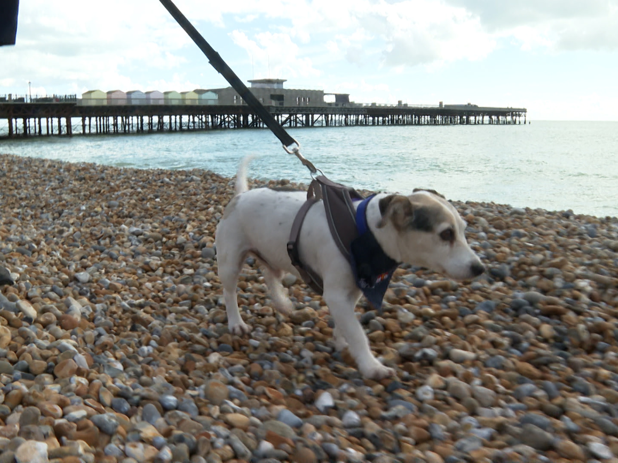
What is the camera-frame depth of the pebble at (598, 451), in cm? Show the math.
Edge pixels: (587, 447), (613, 454)
True span parallel to the image plane ≈ 8.8 cm
Apparent span = √((613 - 587)² + (454 - 447)²) = 27 px
Focal length ≈ 540 px
Depth = focal length × true span / apparent span = 540 × 8.8 / 27 = 176.0 cm
